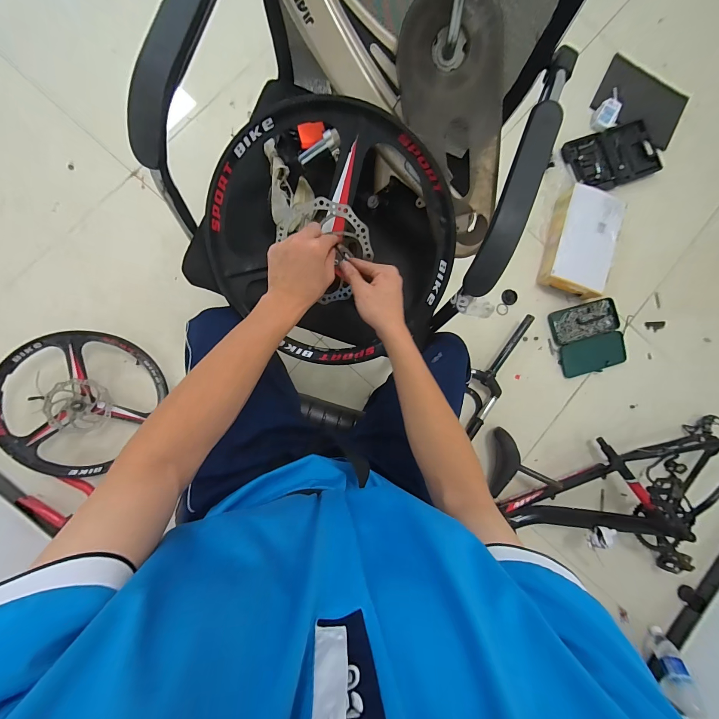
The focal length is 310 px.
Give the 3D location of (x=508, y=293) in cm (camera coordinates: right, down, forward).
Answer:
(52.7, -23.5, 111.3)

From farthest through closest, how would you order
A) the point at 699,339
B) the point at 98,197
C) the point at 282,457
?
the point at 699,339 > the point at 98,197 > the point at 282,457

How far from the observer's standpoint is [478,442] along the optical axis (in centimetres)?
114.8

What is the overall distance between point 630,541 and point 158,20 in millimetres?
1851

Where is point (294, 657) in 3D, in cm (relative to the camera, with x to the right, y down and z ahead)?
(-3.6, 16.4, 17.3)

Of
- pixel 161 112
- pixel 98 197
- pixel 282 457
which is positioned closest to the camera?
pixel 161 112

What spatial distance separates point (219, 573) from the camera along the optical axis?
0.732 feet

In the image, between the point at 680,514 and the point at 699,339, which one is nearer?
the point at 680,514

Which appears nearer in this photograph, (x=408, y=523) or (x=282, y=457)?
(x=408, y=523)

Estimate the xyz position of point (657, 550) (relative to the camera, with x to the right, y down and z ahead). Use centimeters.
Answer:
(104.4, 67.0, 110.3)

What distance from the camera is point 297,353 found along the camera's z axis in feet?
2.001

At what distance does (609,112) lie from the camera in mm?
1141

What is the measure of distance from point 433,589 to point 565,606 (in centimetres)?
10.3

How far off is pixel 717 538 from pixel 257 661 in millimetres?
1700

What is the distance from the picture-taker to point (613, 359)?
113.0cm

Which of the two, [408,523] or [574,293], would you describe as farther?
[574,293]

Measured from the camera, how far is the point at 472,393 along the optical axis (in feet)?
3.575

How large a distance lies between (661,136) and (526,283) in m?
0.726

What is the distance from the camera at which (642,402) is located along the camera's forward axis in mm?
1153

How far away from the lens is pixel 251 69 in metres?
1.013

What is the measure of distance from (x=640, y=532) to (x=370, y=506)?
1298 millimetres

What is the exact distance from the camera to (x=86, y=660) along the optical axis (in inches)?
6.04

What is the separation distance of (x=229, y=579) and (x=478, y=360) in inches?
41.88
